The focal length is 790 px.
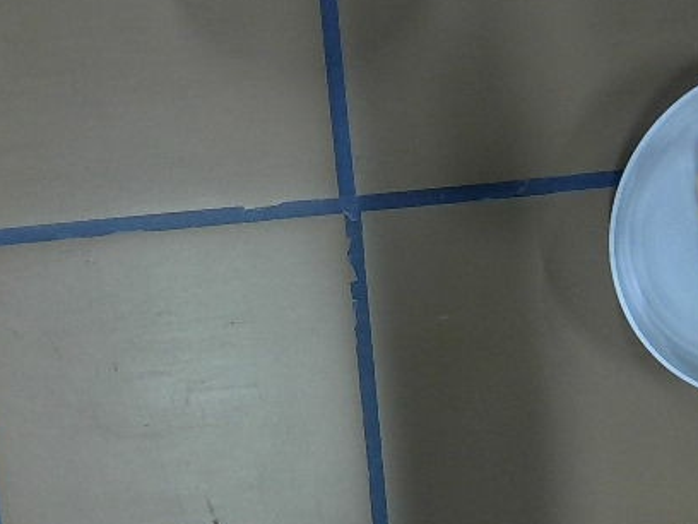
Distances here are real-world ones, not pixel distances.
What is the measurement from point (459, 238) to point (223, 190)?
0.474 feet

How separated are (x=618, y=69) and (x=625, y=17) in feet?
0.097

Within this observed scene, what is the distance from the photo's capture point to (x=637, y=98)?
0.469 metres

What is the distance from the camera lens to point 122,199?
1.559 feet

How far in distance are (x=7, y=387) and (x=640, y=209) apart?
0.398 metres

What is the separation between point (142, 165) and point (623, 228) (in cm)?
28.6

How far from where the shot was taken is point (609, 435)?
0.497 meters

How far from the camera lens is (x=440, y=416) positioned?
49.5 cm

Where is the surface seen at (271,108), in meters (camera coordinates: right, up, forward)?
(-0.046, 0.090, 0.468)

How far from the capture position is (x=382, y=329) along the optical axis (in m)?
0.487

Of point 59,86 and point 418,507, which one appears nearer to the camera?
point 59,86

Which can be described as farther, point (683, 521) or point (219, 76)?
point (683, 521)

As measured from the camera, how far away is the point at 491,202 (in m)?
0.477

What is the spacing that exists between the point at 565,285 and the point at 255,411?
0.677ft

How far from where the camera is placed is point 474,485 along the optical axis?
1.644 feet

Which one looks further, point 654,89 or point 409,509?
point 409,509

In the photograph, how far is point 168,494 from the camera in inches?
19.70

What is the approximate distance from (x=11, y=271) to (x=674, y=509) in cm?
44.0

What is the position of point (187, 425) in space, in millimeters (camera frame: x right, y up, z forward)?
(-100, -101, 494)

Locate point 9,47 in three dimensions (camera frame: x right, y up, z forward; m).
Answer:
(-0.195, 0.124, 0.463)

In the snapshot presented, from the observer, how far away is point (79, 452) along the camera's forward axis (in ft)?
1.628
